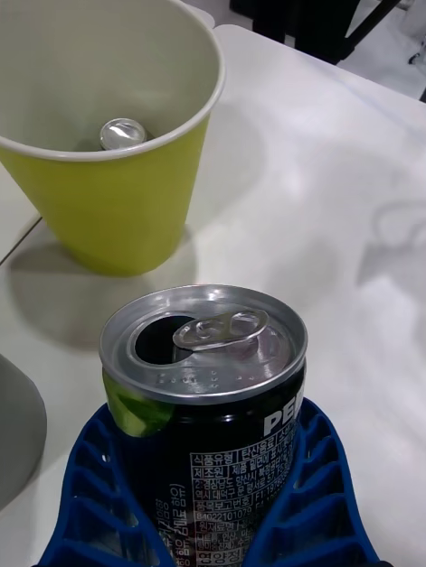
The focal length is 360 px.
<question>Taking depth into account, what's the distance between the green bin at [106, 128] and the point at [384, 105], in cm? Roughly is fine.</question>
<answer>51 cm.</answer>
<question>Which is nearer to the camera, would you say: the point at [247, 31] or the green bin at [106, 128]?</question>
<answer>The green bin at [106, 128].</answer>
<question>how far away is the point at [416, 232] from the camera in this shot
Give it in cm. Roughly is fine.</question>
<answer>51 cm.</answer>
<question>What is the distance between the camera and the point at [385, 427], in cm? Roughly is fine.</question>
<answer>39 cm.</answer>
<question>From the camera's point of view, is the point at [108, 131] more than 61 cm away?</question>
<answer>No.</answer>
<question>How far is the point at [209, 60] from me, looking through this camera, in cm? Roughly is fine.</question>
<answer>29 cm.</answer>
